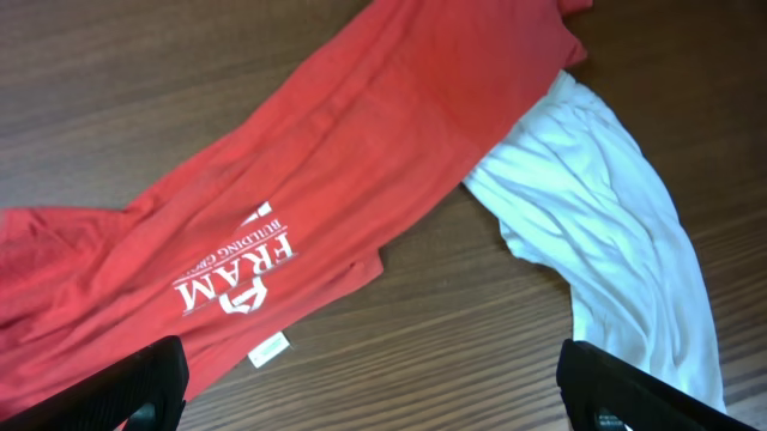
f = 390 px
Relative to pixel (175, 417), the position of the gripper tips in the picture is higher.
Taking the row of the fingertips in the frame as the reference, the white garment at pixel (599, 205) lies above it.
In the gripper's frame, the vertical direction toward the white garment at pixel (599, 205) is down.
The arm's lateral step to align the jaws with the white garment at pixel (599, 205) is 189 millimetres to the right.
